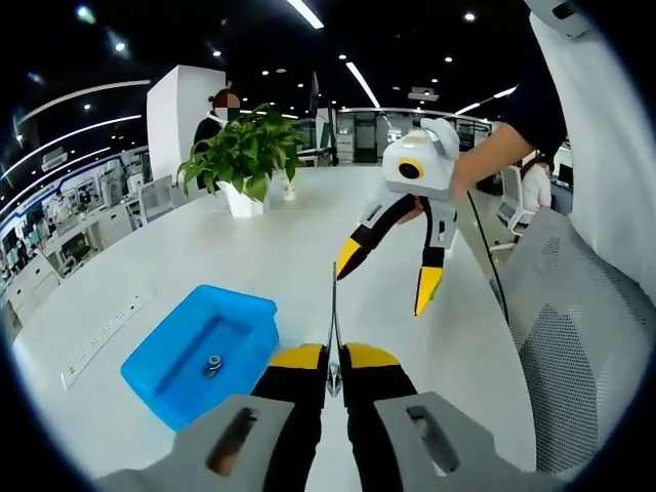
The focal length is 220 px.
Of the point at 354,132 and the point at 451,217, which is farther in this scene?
the point at 354,132

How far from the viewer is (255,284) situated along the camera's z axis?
332mm

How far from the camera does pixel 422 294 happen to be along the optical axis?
0.186 m

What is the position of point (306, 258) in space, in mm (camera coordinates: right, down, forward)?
(-48, 21, 400)

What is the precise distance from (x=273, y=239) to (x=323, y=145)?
63.41 inches

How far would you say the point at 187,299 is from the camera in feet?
0.710

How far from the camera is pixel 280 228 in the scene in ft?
1.783

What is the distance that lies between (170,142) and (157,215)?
125.3cm

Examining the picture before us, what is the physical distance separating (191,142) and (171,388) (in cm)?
324.2

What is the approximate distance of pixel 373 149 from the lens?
5.342 m

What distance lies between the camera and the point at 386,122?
4976mm

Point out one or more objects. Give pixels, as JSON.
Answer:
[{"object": "tweezers", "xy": [333, 308]}, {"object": "grey mesh chair", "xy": [574, 338]}, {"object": "container", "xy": [164, 395]}]

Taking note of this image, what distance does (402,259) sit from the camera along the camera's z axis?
0.379 meters

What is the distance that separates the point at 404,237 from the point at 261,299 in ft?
1.144

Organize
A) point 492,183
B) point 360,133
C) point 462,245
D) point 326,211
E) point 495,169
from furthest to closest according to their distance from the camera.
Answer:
point 360,133, point 492,183, point 326,211, point 462,245, point 495,169

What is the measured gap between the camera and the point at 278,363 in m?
0.083

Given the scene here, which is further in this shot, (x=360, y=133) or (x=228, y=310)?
(x=360, y=133)

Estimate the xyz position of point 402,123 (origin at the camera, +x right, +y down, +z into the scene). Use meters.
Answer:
(1.864, -3.316, 4.925)
